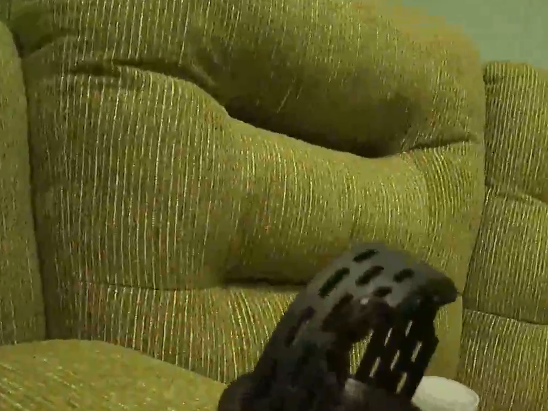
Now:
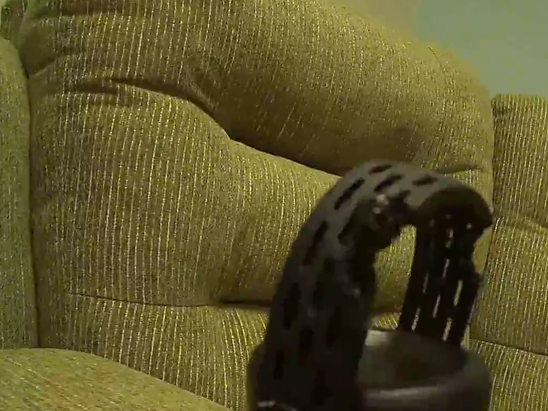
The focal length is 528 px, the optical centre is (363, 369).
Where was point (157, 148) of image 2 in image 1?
[162, 132]
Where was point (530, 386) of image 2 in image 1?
[520, 353]
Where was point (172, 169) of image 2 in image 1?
[177, 152]
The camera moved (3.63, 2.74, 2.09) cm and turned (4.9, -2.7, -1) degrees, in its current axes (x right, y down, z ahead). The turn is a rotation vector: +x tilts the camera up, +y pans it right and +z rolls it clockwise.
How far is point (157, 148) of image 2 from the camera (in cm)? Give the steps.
Same point in image 1: (162, 132)
Lens distortion: too large to triangulate
Estimated depth ≈ 52.3 cm
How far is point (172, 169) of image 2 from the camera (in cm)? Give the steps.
Same point in image 1: (177, 152)
Lens distortion: too large to triangulate
Estimated depth ≈ 53.2 cm
